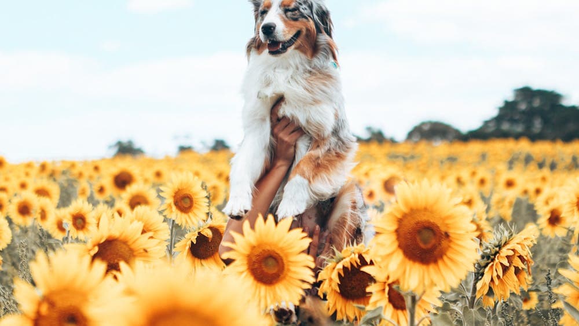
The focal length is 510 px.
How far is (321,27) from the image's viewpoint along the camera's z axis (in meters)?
3.55

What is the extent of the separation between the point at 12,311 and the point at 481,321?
2173 mm

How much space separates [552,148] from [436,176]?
10.8 metres

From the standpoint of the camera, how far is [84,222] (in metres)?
3.53

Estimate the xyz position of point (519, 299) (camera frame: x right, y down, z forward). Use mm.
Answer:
(1189, 708, 2621)

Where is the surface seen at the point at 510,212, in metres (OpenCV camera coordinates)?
(2.55, 0.57, 5.84)

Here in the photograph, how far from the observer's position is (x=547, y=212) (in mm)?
4312

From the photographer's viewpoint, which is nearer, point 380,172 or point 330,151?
point 330,151

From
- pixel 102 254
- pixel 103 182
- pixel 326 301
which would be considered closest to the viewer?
pixel 102 254

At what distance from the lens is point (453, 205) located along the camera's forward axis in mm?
1763

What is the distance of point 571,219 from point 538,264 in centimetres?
123

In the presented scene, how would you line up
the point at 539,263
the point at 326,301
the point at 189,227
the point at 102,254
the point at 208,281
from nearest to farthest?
the point at 208,281
the point at 102,254
the point at 326,301
the point at 189,227
the point at 539,263

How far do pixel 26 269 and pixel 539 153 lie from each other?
15683 millimetres

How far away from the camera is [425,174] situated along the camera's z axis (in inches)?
364

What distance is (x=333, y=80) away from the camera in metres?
3.55

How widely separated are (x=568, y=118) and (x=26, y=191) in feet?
118

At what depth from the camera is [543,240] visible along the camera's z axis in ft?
18.1

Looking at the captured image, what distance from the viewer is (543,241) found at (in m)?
5.40

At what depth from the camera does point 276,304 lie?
193 cm

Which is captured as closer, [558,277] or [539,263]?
[558,277]

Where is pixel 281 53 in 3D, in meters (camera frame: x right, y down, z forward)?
(-0.06, -0.74, 3.40)

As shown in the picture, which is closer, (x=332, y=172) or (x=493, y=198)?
(x=332, y=172)

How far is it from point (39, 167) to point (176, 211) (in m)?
5.99
